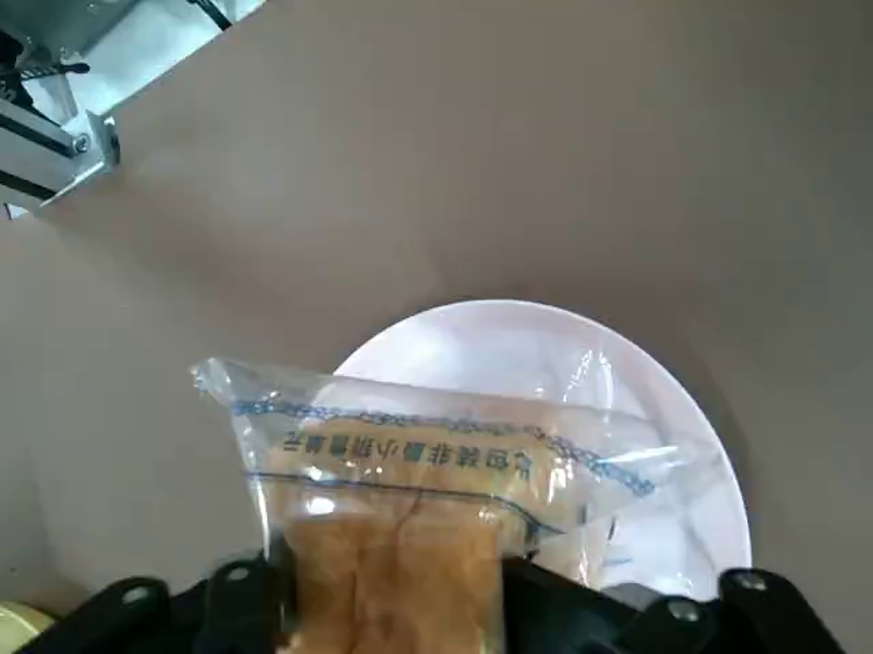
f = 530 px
Give the horizontal offset in the image from the fingertips to the white plate at 532,348. I need it in meters. Return JSON. Count right as positive.
Answer:
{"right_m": 0.046}
In the direction the gripper is pointing, how far off is the white plate at 532,348, in meters? Return JSON.
Answer:
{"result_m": 0.062}
